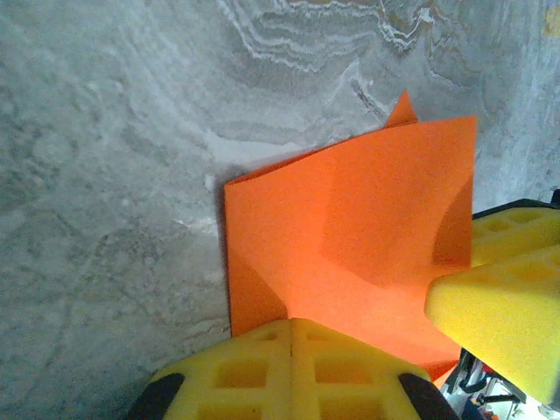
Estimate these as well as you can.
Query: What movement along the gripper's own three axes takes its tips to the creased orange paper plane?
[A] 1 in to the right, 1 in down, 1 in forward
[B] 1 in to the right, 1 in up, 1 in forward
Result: [B]
